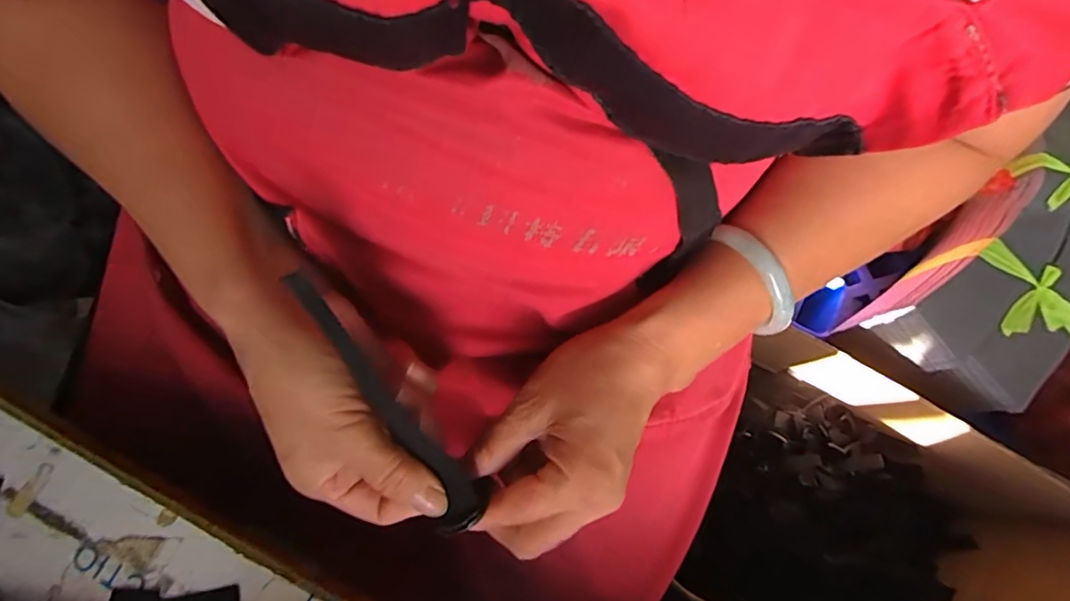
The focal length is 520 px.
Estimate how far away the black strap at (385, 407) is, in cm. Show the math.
Endpoints: (299, 271), (464, 531)
Real span: about 14.7 cm
Span in pixels = sqrt((464 - 299)^2 + (531 - 271)^2) = 308 px
Depth = focal length * real span / span in pixels = 520 * 14.7 / 308 = 24.8 cm
